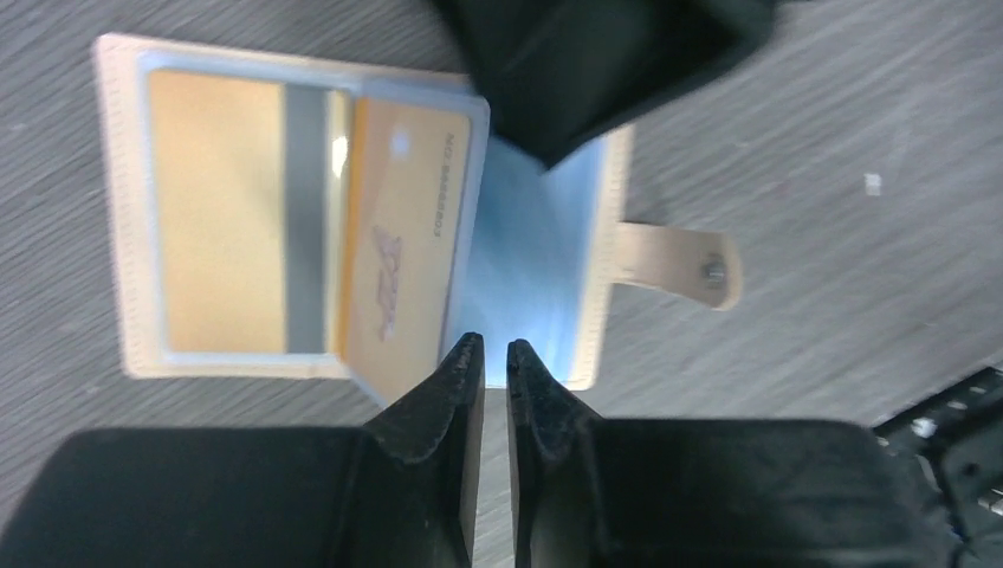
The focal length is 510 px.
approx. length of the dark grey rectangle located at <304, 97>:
8cm.
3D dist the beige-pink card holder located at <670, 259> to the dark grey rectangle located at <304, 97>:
13cm.
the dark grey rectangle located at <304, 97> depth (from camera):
15cm.
